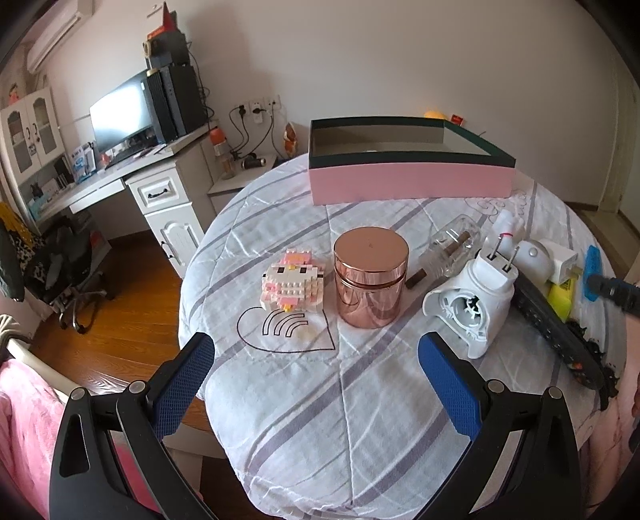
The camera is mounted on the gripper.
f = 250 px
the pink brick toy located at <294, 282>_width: 4.2 cm
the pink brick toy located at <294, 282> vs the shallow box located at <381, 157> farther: The shallow box
